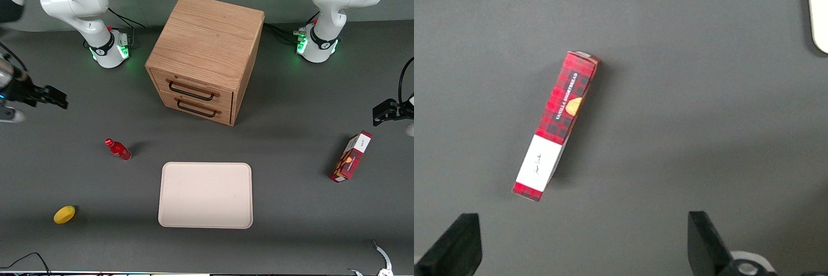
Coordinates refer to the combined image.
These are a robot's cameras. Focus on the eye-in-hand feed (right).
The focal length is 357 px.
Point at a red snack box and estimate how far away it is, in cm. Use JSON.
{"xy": [556, 125], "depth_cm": 47.6}
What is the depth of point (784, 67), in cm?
54.1
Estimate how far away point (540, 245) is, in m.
0.598
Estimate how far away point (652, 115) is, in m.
0.558
